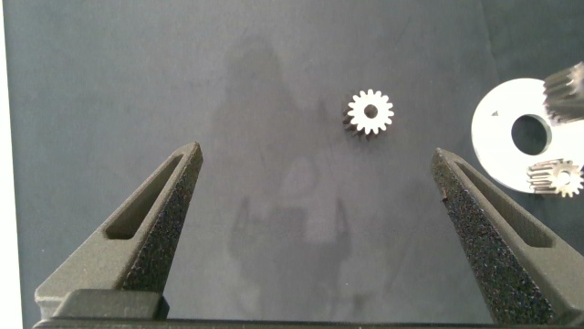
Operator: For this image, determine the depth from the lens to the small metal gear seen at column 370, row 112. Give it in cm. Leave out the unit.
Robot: 34.0
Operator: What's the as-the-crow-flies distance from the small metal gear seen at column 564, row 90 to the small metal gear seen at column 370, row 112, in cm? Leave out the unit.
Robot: 20.5
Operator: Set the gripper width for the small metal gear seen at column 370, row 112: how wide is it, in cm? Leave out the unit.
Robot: 4.8
